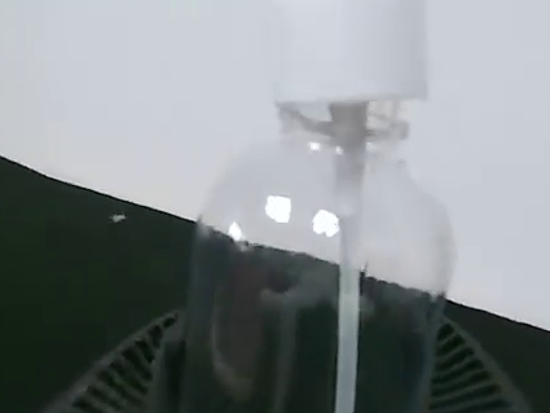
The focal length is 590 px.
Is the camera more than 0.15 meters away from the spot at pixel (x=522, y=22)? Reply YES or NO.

YES

